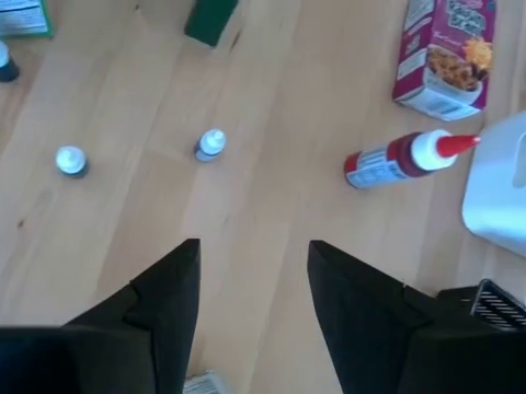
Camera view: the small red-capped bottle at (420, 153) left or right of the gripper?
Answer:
The answer is right.
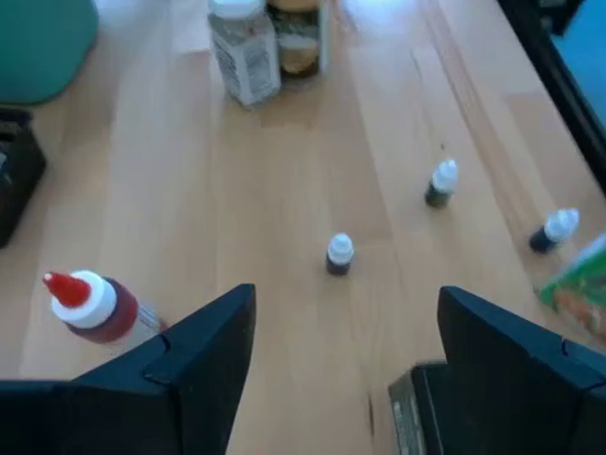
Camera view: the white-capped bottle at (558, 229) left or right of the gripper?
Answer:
The answer is right.
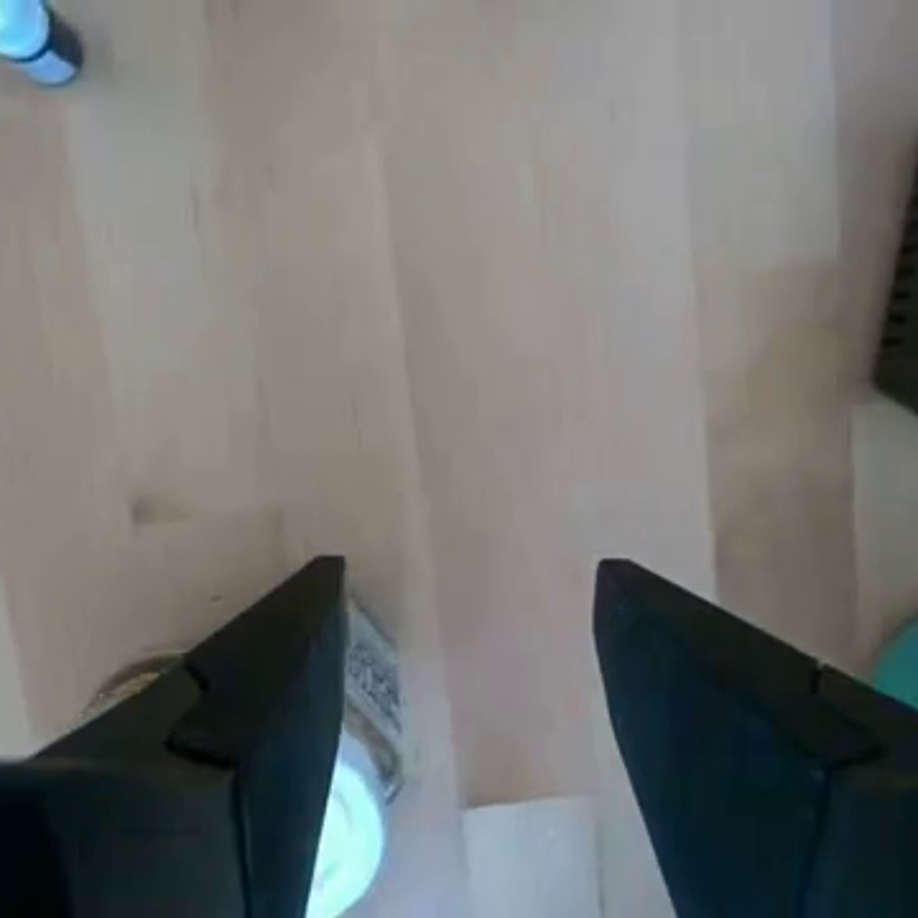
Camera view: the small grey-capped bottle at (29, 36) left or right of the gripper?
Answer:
The answer is left.
